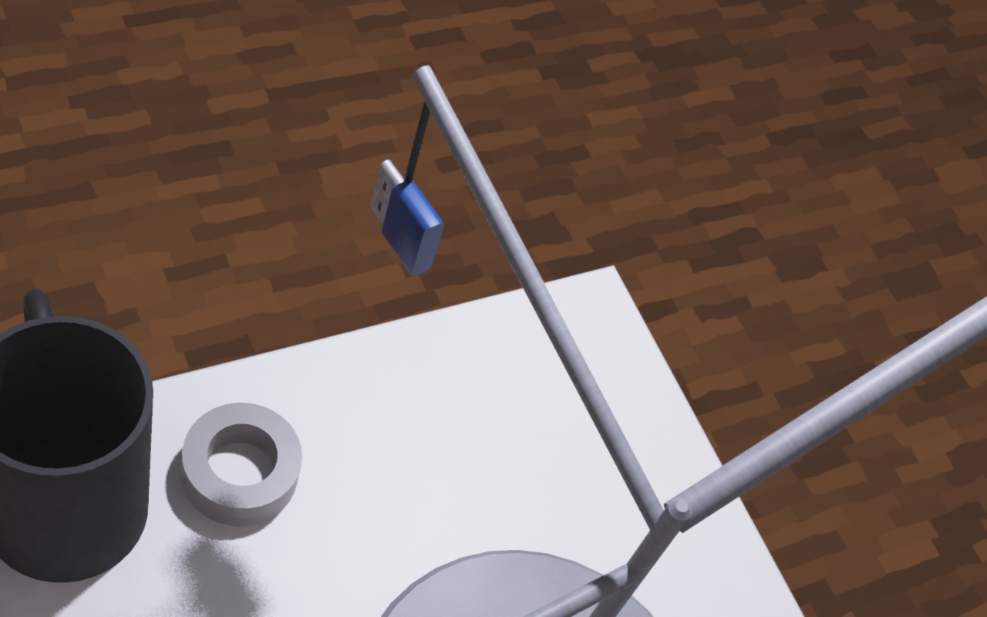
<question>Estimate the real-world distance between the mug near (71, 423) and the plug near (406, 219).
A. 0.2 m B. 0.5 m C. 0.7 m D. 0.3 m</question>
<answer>A</answer>
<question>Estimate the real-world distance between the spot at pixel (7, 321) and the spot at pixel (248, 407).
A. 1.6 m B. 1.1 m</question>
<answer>B</answer>
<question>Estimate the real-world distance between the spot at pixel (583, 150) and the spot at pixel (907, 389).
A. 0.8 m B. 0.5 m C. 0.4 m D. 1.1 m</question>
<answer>B</answer>
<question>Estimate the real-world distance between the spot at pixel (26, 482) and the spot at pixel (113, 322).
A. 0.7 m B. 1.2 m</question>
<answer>B</answer>
